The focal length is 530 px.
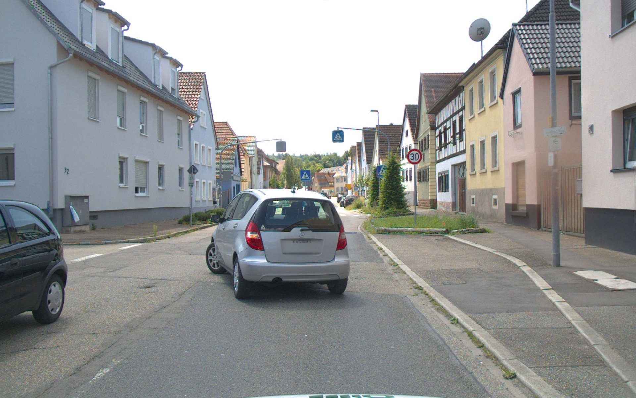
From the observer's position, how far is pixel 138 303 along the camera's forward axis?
24.5 ft

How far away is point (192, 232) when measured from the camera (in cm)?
2302

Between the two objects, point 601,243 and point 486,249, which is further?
point 486,249

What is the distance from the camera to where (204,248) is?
15.4m

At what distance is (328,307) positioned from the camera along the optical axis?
752cm

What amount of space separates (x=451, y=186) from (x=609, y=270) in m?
25.7

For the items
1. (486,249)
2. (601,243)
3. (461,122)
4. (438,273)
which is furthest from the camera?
(461,122)

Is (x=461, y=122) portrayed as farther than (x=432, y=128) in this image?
No

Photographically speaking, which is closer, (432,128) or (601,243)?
(601,243)

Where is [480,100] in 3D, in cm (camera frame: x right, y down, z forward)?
(796, -458, 2704)

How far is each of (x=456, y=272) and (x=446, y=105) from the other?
26.4 meters

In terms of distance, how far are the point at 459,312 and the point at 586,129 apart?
8394 millimetres

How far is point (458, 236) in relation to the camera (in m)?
17.5

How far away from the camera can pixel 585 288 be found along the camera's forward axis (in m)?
7.90

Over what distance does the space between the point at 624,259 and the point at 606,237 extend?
7.09ft

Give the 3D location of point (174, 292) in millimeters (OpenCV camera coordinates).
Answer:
(-2337, 1445, 8416)

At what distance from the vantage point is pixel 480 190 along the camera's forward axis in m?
27.2

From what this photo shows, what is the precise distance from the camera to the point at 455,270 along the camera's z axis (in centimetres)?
1046

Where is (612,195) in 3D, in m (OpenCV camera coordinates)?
(6.38, -0.02, 11.80)

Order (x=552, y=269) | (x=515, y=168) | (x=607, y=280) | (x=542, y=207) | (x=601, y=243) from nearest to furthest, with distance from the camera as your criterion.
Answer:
(x=607, y=280) < (x=552, y=269) < (x=601, y=243) < (x=542, y=207) < (x=515, y=168)

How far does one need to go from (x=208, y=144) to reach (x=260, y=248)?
34.9 metres

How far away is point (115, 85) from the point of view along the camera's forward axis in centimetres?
2425

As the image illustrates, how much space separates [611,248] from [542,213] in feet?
20.9
